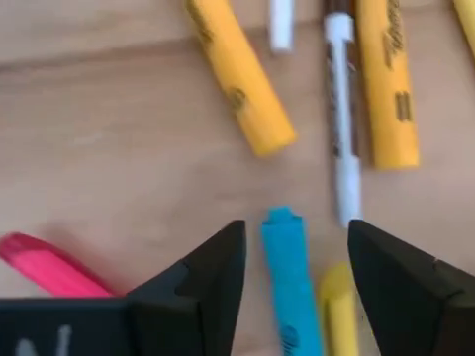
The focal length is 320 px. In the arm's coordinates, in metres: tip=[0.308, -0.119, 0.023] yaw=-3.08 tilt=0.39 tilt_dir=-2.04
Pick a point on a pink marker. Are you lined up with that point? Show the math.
Pink marker: pixel (46, 264)
Spot straight below the gripper: (286, 227)
Offset right in the picture ≈ -0.092 m
Offset up in the picture ≈ -0.013 m
Picture right, in the arm's axes = (cos(yaw), sin(yaw)) = (cos(-3.08), sin(-3.08)) = (-0.998, -0.062)
Picture up, in the arm's axes = (-sin(yaw), cos(yaw)) = (0.062, -0.998)
Move = offset right × picture right + offset up × picture up = -0.092 × (-0.998, -0.062) + (-0.013) × (0.062, -0.998) = (0.091, 0.019) m
New position = tip + move = (0.308, -0.119) + (0.091, 0.019) = (0.399, -0.100) m
Length of the move = √(0.091² + 0.019²) = 0.093 m
Lined up (within 0.02 m)? 0.093 ≥ 0.02, so no
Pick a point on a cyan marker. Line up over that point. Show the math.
Cyan marker: pixel (286, 272)
Spot straight below the gripper: (286, 227)
Offset right in the picture ≈ 0.000 m
Offset up in the picture ≈ -0.018 m
Picture right, in the arm's axes = (cos(yaw), sin(yaw)) = (cos(-3.08), sin(-3.08)) = (-0.998, -0.062)
Picture up, in the arm's axes = (-sin(yaw), cos(yaw)) = (0.062, -0.998)
Move = offset right × picture right + offset up × picture up = 0.000 × (-0.998, -0.062) + (-0.018) × (0.062, -0.998) = (-0.001, 0.018) m
New position = tip + move = (0.308, -0.119) + (-0.001, 0.018) = (0.307, -0.101) m
Length of the move = √((-0.001)² + 0.018²) = 0.018 m
Lined up before the move (within 0.02 m)? 0.018 < 0.02, so yes
